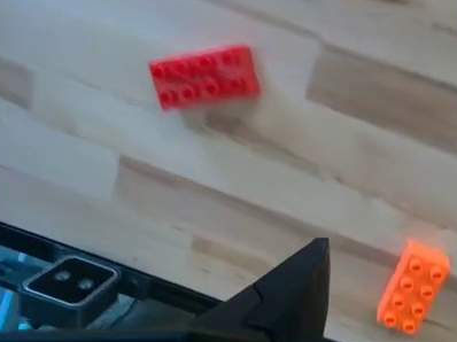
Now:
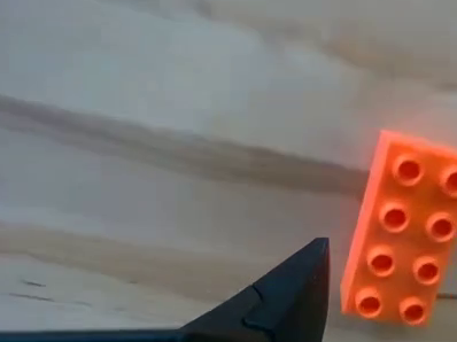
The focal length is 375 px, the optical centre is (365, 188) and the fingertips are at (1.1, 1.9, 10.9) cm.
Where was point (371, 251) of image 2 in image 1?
[394, 297]
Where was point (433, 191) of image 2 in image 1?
[425, 277]
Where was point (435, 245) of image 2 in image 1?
[423, 300]
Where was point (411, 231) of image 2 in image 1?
[413, 291]
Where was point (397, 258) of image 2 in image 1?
[405, 302]
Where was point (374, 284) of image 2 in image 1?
[393, 311]
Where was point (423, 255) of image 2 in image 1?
[417, 303]
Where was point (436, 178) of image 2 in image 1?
[428, 272]
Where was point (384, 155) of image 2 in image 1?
[406, 258]
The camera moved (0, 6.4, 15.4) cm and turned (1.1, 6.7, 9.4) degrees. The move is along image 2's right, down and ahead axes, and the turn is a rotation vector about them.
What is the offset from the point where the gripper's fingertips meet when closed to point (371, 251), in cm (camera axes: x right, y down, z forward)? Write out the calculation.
Same point in image 1: (394, 297)
Lens distortion: small
Corrected for the turn = (394, 297) rotated by (-1.1, -6.7, -9.4) degrees = (368, 302)
Parallax in y = 302 − 251 = 51 px
Pixels from centre = 302 − 188 = 114 px
Depth = (focal length × move down − pixels from centre × move ahead) ÷ parallax = (375 × 6.4 − 114 × 15.4) ÷ 51 = (2400 − 1755.6) ÷ 51 = 644.4 ÷ 51 = 12.6 cm
Right of the camera = (x − centre x) × depth ÷ focal length = (371 − 365) × 12.6 ÷ 375 = 0.2 cm
Down from the camera = (y − centre y) × depth ÷ focal length = (251 − 188) × 12.6 ÷ 375 = 2.1 cm
From the fingertips = (right, down, depth) − fingertips = (0.2, 2.1, 12.6) − (1.1, 1.9, 10.9) = (-0.9, 0.2, 1.7) cm
Between the fingers? maybe
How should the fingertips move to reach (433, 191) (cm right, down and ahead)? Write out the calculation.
Same point in image 1: (425, 277)
Lens distortion: small
Corrected for the turn = (425, 277) rotated by (-1.1, -6.7, -9.4) degrees = (395, 276)
Parallax in y = 276 − 191 = 85 px
Pixels from centre = 276 − 188 = 88 px
Depth = (focal length × move down − pixels from centre × move ahead) ÷ parallax = (375 × 6.4 − 88 × 15.4) ÷ 85 = (2400 − 1355.2) ÷ 85 = 1044.8 ÷ 85 = 12.3 cm
Right of the camera = (x − centre x) × depth ÷ focal length = (433 − 365) × 12.3 ÷ 375 = 2.2 cm
Down from the camera = (y − centre y) × depth ÷ focal length = (191 − 188) × 12.3 ÷ 375 = 0.1 cm
From the fingertips = (right, down, depth) − fingertips = (2.2, 0.1, 12.3) − (1.1, 1.9, 10.9) = (1.1, -1.8, 1.4) cm
Between the fingers? no
